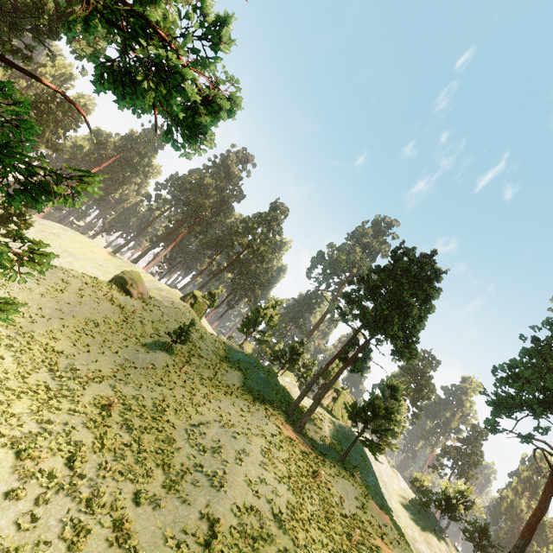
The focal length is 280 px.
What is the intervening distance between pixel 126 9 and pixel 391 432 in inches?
1139

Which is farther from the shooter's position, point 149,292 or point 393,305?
point 149,292

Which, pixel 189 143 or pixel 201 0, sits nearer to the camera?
pixel 201 0

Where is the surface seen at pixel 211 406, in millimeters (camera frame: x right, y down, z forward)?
(-4980, 9928, 21109)

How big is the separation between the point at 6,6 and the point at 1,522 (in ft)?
131

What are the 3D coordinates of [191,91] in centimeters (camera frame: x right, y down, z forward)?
(-151, -329, 491)

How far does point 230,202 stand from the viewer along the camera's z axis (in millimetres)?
66000

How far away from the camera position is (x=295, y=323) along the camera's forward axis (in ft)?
261

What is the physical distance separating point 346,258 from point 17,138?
70.5 m

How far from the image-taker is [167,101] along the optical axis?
17.3 ft

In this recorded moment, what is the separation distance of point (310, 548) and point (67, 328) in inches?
825

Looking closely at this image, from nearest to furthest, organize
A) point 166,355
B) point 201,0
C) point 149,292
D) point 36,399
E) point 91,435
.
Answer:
point 201,0 < point 91,435 < point 36,399 < point 166,355 < point 149,292

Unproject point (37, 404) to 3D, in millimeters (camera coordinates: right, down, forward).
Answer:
(-11408, 6127, 13203)

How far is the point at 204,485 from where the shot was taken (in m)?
13.1

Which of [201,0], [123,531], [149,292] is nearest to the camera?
[201,0]

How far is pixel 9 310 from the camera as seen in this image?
4914mm

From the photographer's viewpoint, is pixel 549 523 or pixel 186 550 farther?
pixel 549 523

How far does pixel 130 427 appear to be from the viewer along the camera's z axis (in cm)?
1463

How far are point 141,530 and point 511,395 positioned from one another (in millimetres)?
35566

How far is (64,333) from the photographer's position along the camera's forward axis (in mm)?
20328

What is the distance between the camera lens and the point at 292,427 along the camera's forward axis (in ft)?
86.8

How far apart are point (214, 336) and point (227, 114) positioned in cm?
3315

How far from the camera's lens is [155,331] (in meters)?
28.6
